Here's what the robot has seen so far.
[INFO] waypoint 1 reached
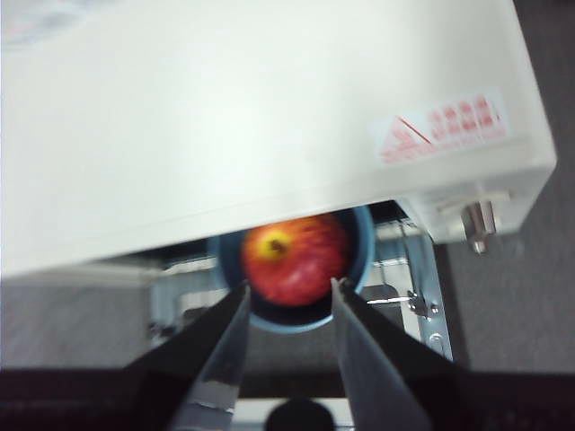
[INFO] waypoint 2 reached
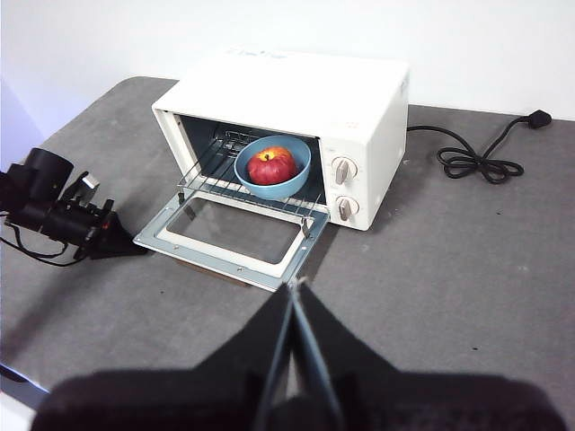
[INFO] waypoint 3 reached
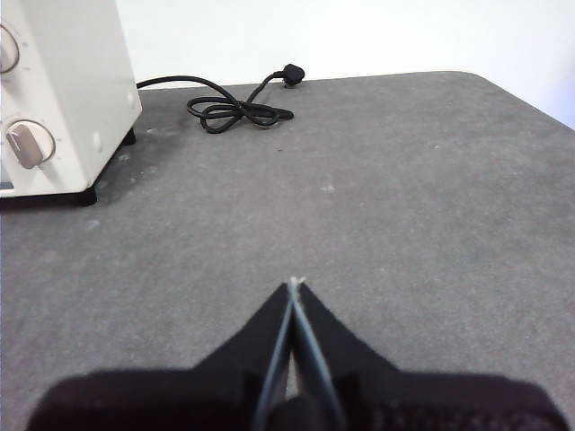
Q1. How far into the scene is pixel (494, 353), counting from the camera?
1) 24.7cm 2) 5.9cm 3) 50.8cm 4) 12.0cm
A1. 1) 24.7cm

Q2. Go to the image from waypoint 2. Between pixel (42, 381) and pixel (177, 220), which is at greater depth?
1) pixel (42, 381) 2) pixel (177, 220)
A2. 2) pixel (177, 220)

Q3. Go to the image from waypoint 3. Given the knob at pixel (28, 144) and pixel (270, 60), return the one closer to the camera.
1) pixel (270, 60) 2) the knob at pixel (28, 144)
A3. 2) the knob at pixel (28, 144)

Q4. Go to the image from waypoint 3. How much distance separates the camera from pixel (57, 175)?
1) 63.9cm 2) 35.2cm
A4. 2) 35.2cm

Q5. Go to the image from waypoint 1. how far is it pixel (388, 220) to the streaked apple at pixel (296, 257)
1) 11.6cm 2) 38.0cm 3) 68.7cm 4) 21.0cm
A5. 1) 11.6cm

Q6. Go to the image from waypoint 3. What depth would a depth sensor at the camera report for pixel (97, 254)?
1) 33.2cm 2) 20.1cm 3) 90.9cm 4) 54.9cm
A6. 1) 33.2cm

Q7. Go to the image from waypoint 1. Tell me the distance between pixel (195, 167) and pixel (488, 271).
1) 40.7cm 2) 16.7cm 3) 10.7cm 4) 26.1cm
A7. 4) 26.1cm

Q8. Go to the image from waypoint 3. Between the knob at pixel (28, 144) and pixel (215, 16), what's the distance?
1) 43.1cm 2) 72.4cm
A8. 1) 43.1cm

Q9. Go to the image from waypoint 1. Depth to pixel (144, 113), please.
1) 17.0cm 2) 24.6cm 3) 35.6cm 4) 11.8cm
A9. 2) 24.6cm

